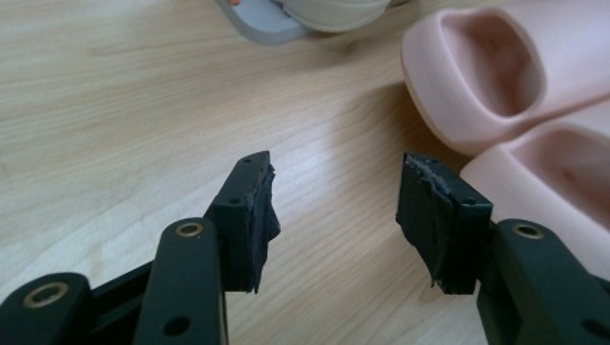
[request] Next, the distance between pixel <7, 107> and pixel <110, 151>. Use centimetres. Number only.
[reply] 5.3
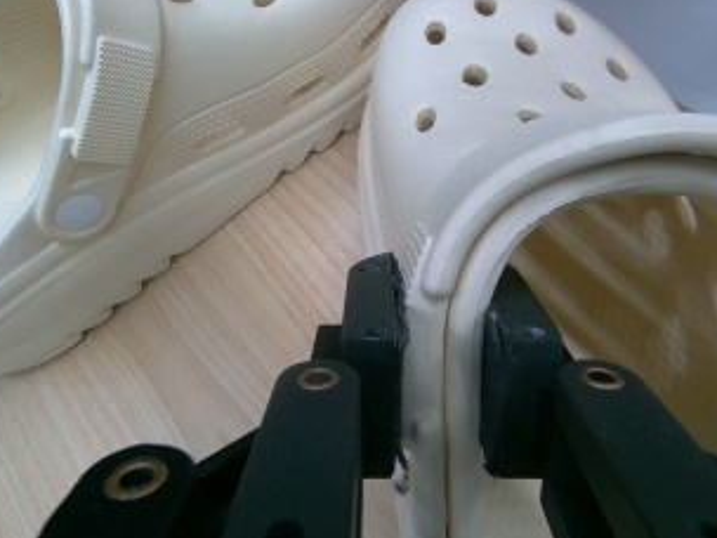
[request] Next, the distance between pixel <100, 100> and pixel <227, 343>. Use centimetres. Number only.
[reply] 9.8
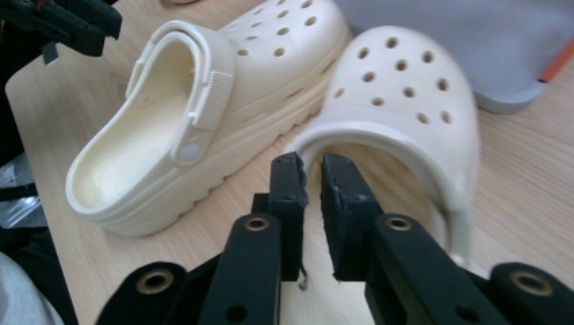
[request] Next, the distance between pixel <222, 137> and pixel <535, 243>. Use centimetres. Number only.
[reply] 21.1
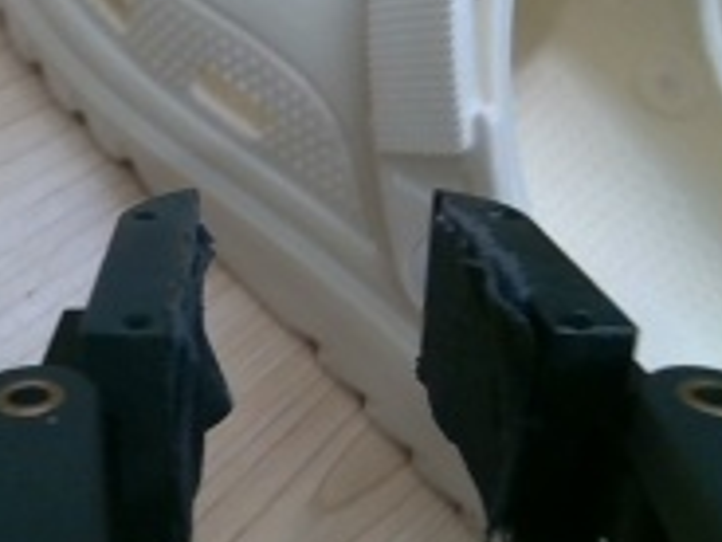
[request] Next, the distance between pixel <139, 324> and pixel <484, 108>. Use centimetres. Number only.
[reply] 7.4
